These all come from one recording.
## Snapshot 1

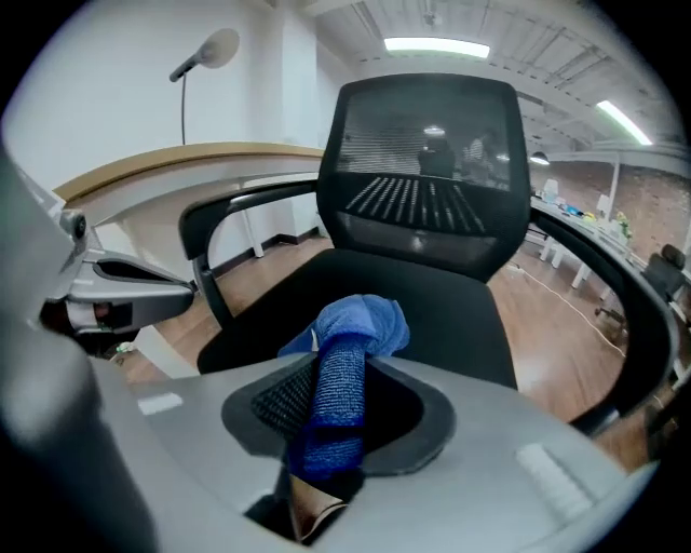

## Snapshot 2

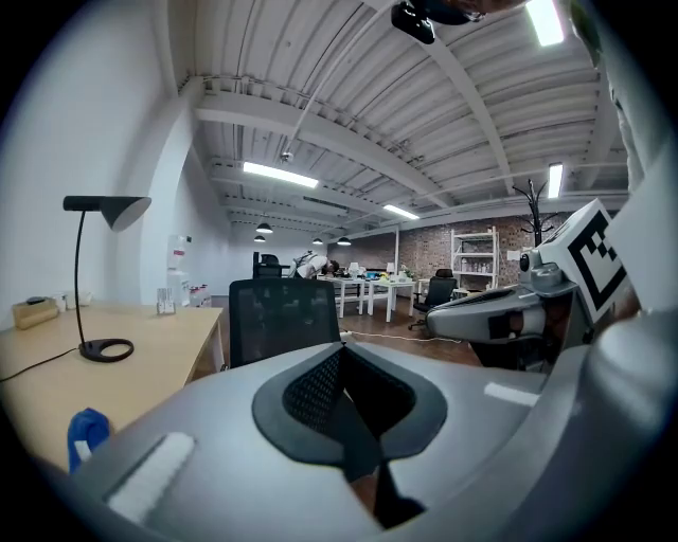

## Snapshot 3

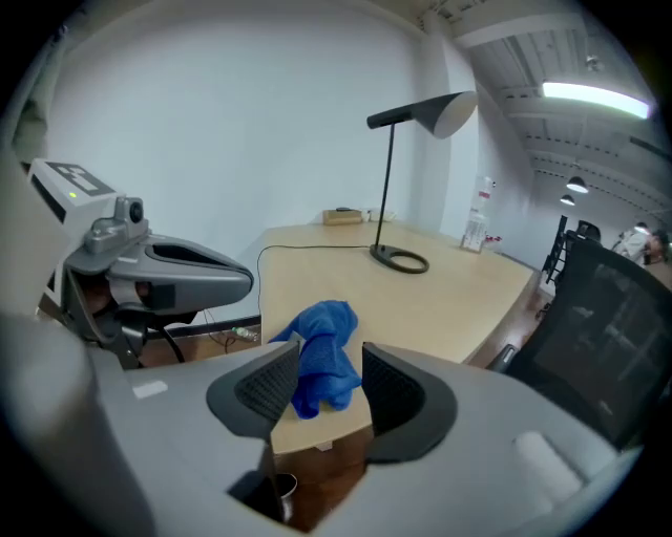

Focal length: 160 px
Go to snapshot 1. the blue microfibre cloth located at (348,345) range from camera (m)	0.093
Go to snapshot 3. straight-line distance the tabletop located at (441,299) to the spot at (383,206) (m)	0.337
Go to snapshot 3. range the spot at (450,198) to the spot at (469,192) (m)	0.337
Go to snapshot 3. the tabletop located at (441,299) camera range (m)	0.318
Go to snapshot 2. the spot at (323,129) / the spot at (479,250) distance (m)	4.069
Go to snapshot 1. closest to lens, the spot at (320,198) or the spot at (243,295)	spot at (320,198)
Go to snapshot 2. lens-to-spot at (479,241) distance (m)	3.122
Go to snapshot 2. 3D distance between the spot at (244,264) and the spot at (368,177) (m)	4.335
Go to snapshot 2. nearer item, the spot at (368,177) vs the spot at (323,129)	spot at (323,129)
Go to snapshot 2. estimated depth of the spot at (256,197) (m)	4.185
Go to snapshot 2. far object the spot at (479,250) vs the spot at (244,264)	spot at (244,264)
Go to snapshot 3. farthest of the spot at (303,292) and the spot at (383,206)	spot at (383,206)
